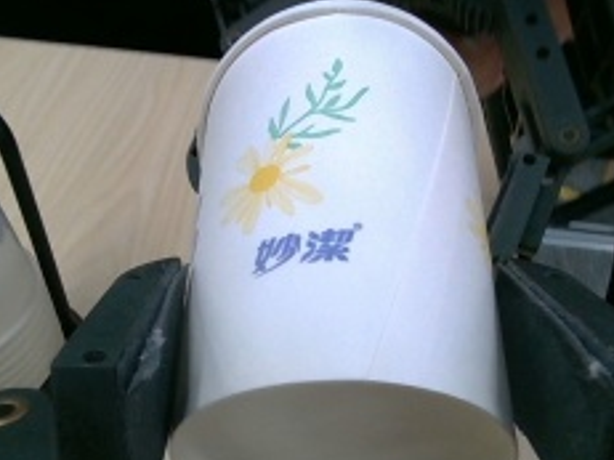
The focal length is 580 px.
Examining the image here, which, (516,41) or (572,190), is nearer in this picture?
(516,41)

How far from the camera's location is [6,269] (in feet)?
0.641

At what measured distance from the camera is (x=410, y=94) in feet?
0.306

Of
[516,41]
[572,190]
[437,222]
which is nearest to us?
[437,222]

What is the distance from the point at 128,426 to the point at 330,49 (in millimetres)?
64

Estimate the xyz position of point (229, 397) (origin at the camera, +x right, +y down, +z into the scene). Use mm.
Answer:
(-10, 21, 70)

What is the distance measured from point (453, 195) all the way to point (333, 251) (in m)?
0.024

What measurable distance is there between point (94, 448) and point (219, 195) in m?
0.041

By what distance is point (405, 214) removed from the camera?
7.9cm

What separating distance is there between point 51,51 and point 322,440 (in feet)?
1.687

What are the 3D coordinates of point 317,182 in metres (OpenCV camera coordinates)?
(0.001, -0.007, 0.081)

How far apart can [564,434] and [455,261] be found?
2.7cm

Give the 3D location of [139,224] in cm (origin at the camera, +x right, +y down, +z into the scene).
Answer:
(-10.0, -0.3, 34.2)

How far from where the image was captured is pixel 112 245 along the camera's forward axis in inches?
12.83

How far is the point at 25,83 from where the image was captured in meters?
0.455

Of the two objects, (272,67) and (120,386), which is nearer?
(120,386)

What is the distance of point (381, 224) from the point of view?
0.253 feet

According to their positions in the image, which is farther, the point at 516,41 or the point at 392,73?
the point at 516,41

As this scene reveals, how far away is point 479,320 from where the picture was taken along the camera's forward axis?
0.258 feet

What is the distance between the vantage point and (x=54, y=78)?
464 mm

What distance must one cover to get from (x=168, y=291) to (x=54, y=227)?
276 mm

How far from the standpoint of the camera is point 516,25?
0.519 ft

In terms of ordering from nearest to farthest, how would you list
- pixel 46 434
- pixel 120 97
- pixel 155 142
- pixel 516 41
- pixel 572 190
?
pixel 46 434, pixel 516 41, pixel 155 142, pixel 120 97, pixel 572 190
